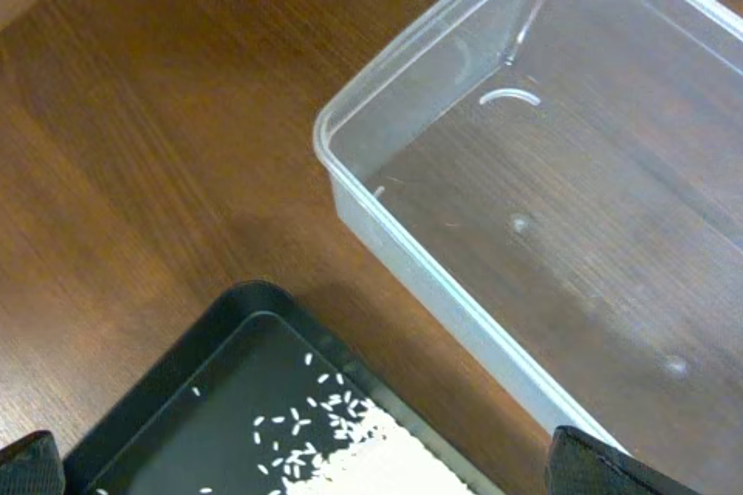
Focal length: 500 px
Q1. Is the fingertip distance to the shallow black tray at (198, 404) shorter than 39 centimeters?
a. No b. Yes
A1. b

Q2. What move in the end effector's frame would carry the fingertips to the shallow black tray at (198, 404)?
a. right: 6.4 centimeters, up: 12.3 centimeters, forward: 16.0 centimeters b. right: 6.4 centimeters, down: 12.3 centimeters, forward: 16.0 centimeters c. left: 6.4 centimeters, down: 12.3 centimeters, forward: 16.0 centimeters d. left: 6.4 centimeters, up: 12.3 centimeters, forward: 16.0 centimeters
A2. c

